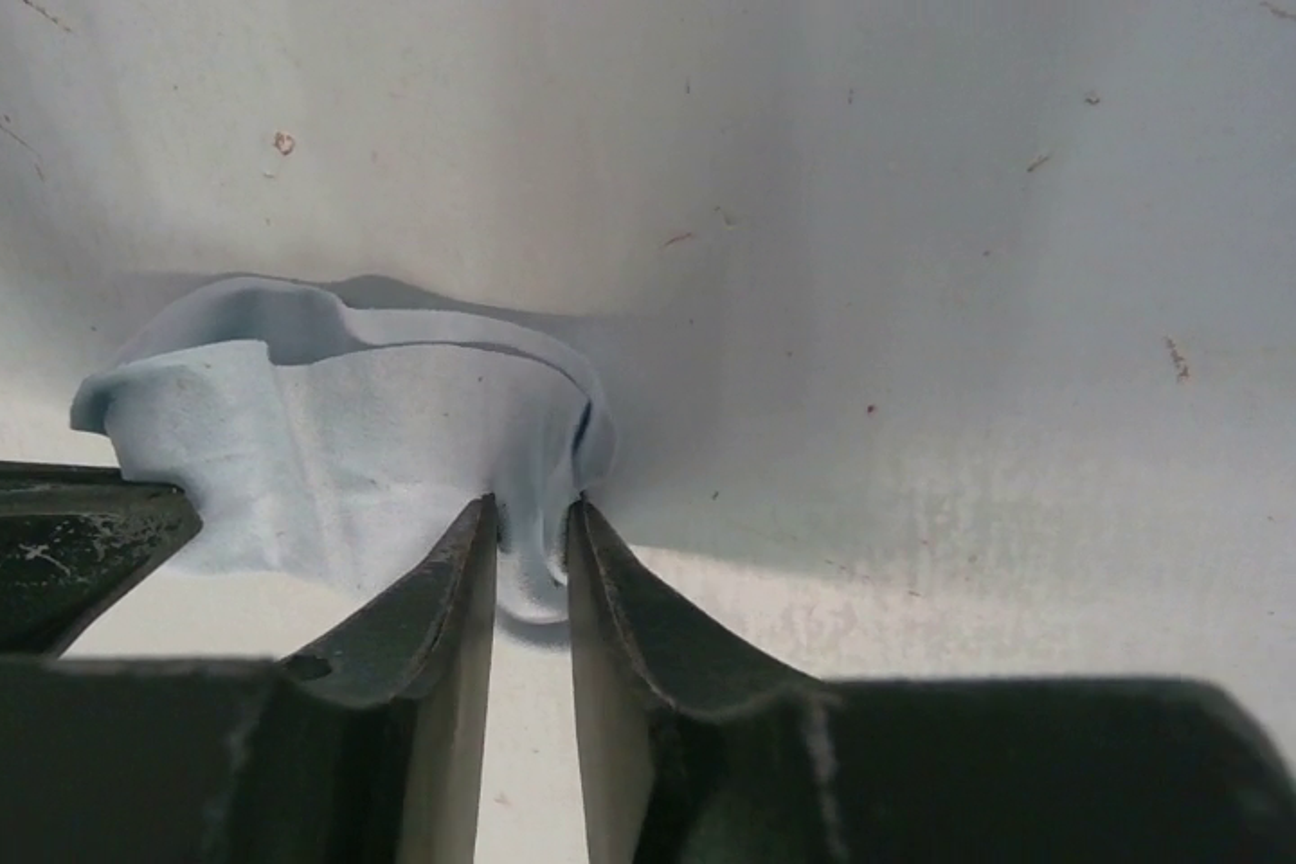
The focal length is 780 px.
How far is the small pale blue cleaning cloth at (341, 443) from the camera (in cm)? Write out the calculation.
Actual size ≈ 10.7 cm
Edge pixels: (72, 405), (600, 480)
Size in the image = √((600 - 72)² + (480 - 405)²) = 533 px
Depth = focal length · actual size / size in the image = 780 · 10.7 / 533 = 15.7 cm
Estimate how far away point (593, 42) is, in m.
0.115
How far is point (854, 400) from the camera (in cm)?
12.4
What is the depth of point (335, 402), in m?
0.152
